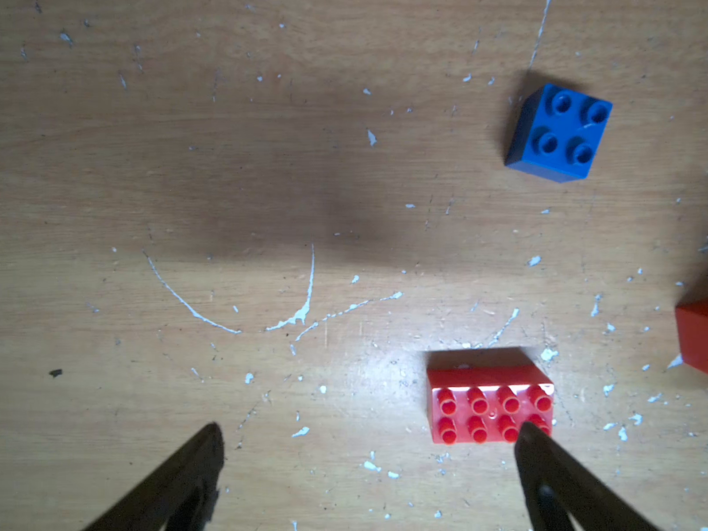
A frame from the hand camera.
[request] Would the gripper's fingertips need to travel 6.4 cm or less in a straight line to reach the red block at x=483, y=401?
[A] No
[B] Yes
[reply] [A]
[request] What should the robot do to move the dark blue square lego brick at x=563, y=118 to where the red block at x=483, y=401 is? Give the distances along the camera's left/right, up/down and forward/back.
[A] 2.7 cm right, 12.8 cm up and 2.0 cm forward
[B] 2.7 cm right, 12.8 cm down and 2.0 cm forward
[C] 2.7 cm left, 12.8 cm down and 2.0 cm forward
[D] 2.7 cm left, 12.8 cm up and 2.0 cm forward
[reply] [C]
